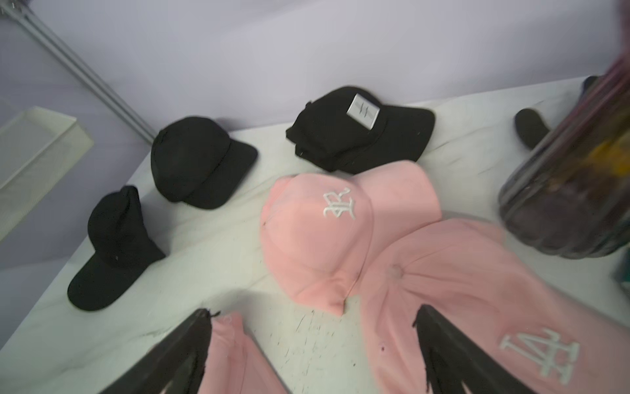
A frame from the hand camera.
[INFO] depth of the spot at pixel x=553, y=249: 22.7 centimetres
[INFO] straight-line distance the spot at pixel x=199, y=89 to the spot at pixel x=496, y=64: 62.8 centimetres
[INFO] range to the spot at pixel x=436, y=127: 38.8 centimetres
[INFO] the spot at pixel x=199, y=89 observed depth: 55.9 centimetres
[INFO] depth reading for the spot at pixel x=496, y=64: 37.8 centimetres
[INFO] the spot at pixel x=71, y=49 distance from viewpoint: 55.1 centimetres
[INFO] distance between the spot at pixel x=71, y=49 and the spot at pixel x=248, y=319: 75.7 centimetres
